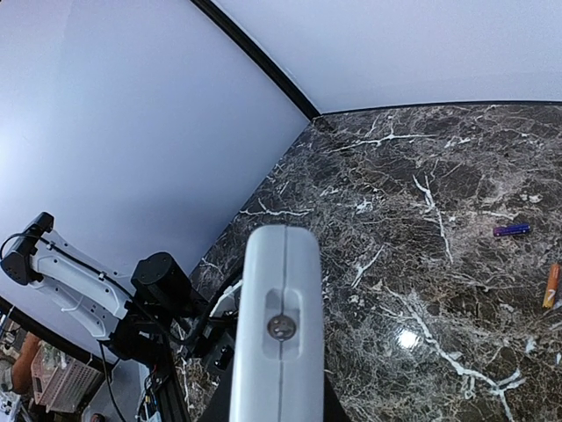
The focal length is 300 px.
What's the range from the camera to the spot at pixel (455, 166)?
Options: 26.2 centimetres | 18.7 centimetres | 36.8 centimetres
36.8 centimetres
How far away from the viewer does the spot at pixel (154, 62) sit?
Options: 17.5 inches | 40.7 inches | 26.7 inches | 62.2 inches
26.7 inches
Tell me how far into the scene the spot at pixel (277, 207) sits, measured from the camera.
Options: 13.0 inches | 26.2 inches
26.2 inches
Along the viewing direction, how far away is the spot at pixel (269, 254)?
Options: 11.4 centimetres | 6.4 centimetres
6.4 centimetres
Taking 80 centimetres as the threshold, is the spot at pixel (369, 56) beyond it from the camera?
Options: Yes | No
No
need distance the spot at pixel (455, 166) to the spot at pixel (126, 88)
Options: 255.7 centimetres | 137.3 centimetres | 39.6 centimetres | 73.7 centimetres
73.7 centimetres
